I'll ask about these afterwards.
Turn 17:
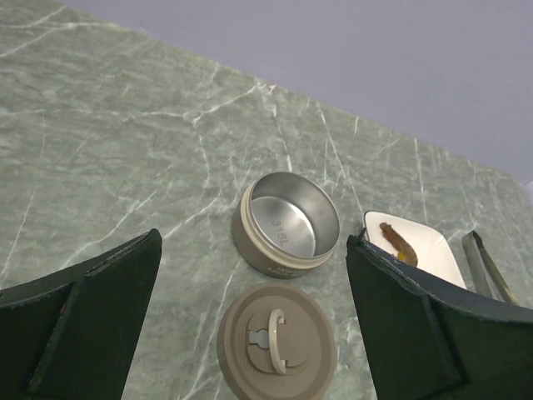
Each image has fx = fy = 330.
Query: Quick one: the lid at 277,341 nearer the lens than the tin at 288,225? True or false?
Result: True
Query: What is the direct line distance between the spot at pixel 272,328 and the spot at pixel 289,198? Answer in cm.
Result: The distance is about 16.6 cm.
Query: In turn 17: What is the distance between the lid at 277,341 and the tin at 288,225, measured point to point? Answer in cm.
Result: It's about 13.9 cm.
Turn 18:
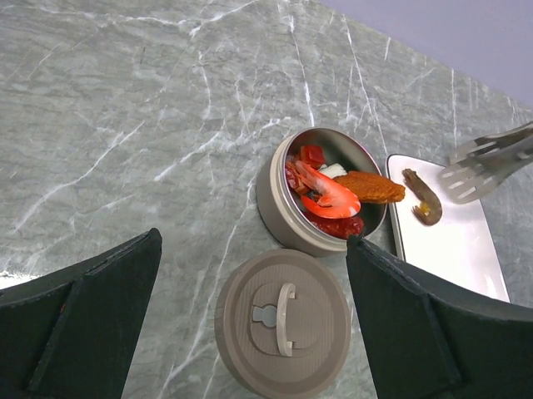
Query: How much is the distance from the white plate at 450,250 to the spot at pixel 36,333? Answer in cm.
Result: ~41.2 cm
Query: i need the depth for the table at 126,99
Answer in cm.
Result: 28.7 cm from the camera.
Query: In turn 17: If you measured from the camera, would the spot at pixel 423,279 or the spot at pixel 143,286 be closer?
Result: That would be the spot at pixel 423,279.
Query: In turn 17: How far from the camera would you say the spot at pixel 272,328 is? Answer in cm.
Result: Roughly 28.4 cm.
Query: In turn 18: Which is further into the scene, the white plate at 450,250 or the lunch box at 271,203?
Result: Looks like the white plate.
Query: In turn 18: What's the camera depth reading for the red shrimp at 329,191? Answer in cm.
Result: I'd say 28.0 cm.
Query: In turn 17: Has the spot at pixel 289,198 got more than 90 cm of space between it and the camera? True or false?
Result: False
